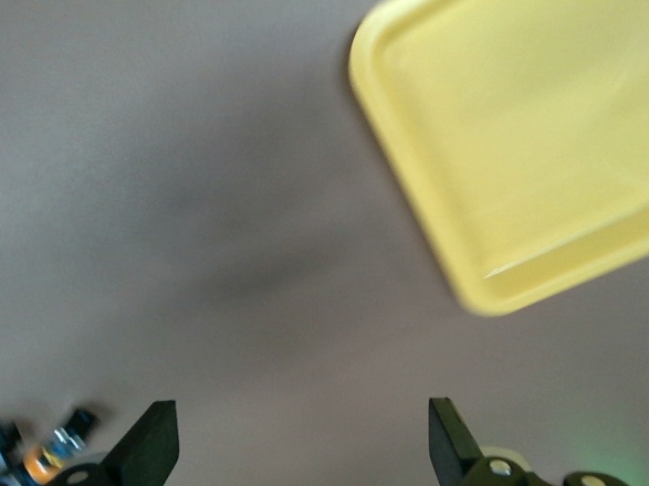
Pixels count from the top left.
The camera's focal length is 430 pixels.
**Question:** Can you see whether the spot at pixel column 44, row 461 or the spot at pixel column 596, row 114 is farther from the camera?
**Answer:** The spot at pixel column 44, row 461

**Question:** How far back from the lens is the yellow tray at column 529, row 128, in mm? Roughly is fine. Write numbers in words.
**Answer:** Three hundred twenty-three millimetres

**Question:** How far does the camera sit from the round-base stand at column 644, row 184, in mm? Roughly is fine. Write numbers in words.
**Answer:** Not in frame

